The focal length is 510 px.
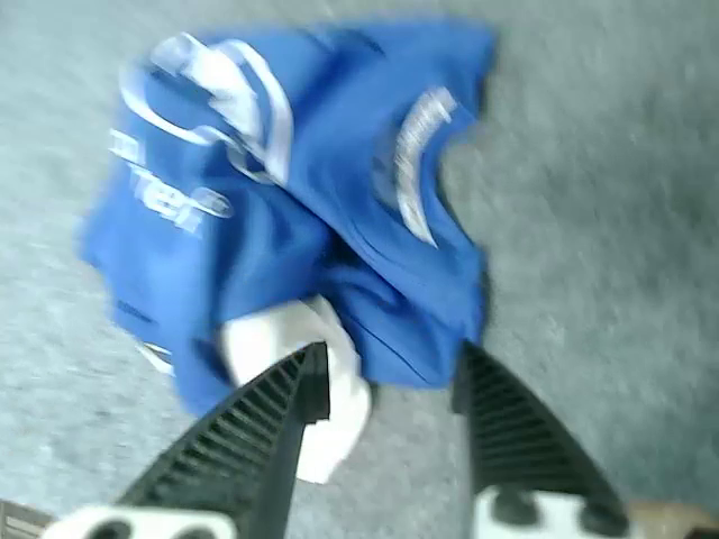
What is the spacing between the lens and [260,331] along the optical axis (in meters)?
0.223

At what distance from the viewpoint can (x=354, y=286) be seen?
0.830ft

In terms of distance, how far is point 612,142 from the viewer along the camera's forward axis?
0.242 metres

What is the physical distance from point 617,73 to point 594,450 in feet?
0.589

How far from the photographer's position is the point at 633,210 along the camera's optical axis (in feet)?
0.783

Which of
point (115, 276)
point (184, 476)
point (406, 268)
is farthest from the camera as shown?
point (115, 276)

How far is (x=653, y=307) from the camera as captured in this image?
0.235 meters

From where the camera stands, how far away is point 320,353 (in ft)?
0.419

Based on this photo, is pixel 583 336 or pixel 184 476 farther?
pixel 583 336

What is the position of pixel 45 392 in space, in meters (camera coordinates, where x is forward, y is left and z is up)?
(0.343, 0.210, -0.082)

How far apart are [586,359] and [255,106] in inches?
8.04

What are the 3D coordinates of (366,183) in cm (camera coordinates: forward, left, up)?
(25.6, -0.5, 4.4)

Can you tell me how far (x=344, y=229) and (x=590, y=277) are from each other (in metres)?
0.120

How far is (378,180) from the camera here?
0.259 m

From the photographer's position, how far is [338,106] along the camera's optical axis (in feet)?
0.813

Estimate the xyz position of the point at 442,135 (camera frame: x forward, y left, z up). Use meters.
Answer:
(0.262, -0.044, 0.070)

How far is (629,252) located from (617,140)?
5.3cm

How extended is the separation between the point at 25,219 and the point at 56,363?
0.102 metres

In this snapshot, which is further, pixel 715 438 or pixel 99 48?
pixel 99 48

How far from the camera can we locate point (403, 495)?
269 mm

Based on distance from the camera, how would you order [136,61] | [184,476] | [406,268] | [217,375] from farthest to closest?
[136,61] → [406,268] → [217,375] → [184,476]

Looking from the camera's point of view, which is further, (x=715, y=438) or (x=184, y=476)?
(x=715, y=438)

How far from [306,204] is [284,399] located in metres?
0.153
